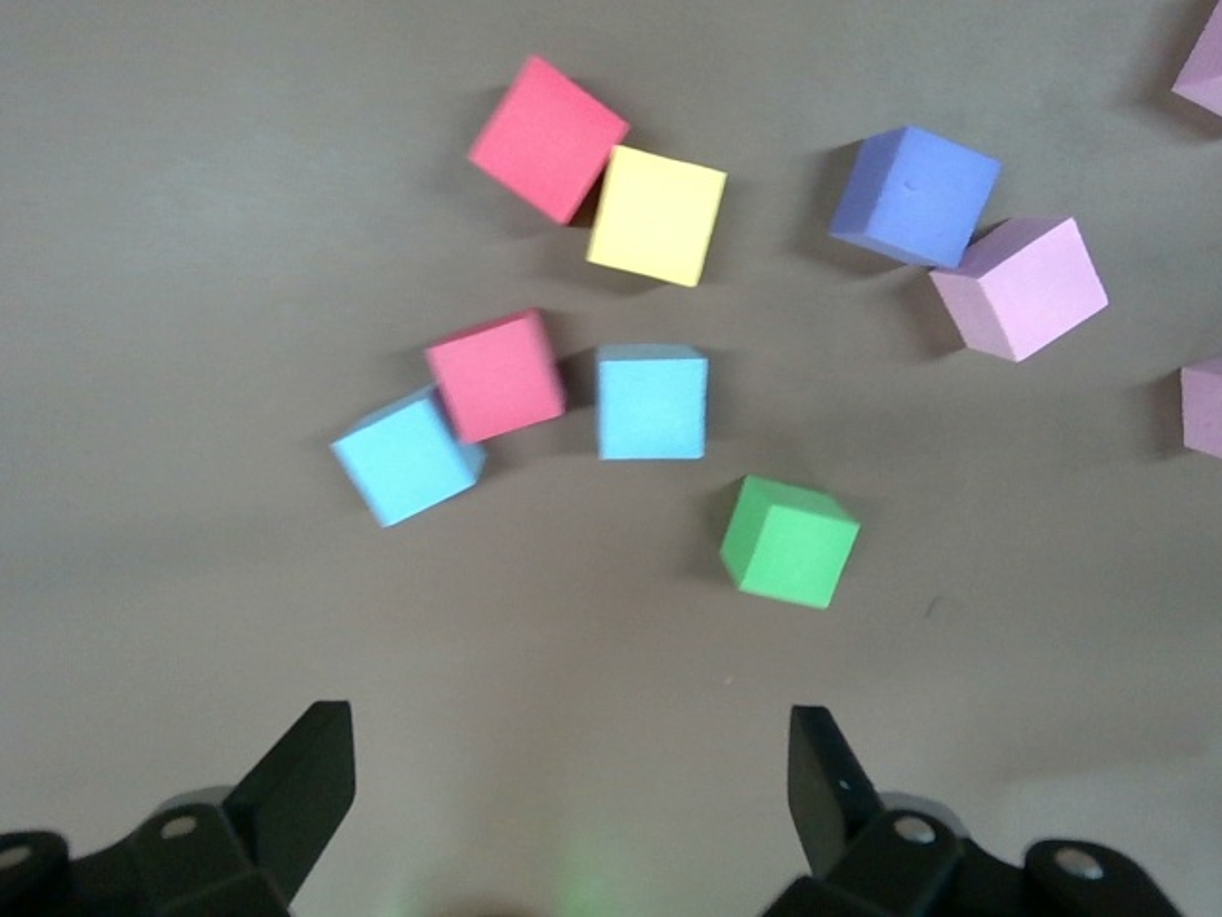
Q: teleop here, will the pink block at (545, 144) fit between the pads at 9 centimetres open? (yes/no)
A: yes
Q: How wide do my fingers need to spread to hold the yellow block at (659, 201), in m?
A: 0.063 metres
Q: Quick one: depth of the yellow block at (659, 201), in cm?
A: 40.3 centimetres
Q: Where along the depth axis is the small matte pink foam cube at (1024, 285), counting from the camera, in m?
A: 0.427 metres
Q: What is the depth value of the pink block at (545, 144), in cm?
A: 38.9 centimetres
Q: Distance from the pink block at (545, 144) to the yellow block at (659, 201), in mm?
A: 68 millimetres
